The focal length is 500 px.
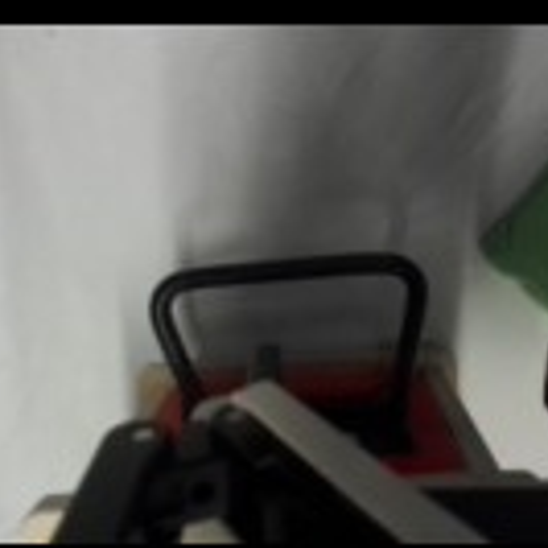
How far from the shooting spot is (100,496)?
3.36 inches

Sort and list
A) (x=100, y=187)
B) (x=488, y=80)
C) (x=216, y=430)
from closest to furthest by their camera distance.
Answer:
(x=216, y=430)
(x=488, y=80)
(x=100, y=187)

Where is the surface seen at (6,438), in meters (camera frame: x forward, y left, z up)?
(0.268, 0.138, -0.086)

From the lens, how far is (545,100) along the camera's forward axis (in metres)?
0.211

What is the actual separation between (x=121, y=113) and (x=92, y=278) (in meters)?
0.077

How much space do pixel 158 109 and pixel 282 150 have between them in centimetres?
5.6

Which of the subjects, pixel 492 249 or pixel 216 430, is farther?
pixel 492 249

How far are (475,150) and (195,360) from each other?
0.165 meters

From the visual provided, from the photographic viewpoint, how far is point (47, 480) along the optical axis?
272 mm

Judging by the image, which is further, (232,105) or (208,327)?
(208,327)

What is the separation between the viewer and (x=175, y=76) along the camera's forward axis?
22.1 cm

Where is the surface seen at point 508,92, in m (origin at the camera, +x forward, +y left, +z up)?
(0.212, -0.102, 0.079)

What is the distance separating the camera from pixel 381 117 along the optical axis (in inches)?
8.59

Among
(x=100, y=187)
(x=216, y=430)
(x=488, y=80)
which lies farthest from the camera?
(x=100, y=187)

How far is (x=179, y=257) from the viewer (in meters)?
0.239

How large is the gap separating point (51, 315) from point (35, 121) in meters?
0.089

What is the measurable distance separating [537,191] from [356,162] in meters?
0.082

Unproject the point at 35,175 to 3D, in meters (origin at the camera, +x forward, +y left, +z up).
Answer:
(0.236, 0.107, 0.044)

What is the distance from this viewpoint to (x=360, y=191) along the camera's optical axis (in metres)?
0.226

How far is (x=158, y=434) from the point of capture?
4.01 inches

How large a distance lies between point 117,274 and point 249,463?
16.6 cm

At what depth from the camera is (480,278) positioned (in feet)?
0.758

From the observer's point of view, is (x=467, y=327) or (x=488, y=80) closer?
(x=488, y=80)
